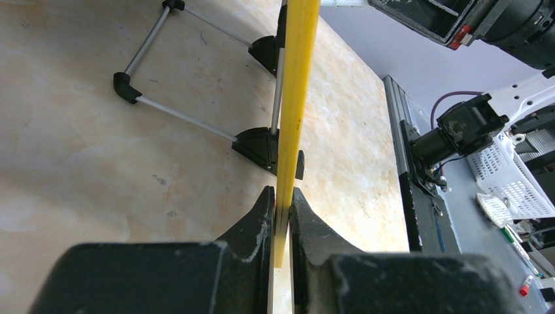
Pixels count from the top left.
Find the depth of the spot at 402,160. (in mm)
522 millimeters

The spot at 438,75: less than 300 millimeters from camera? (Y/N)
N

What is the distance between the camera and the spot at 395,281, in mm?
33 millimeters

Which of the spot at 532,25 and the spot at 451,189 is the camera farther from?
the spot at 451,189

distance from camera to the spot at 47,244, in mm?
136 millimeters

Give the depth of the spot at 313,94 relative to the camera. (in mm)
418 millimeters

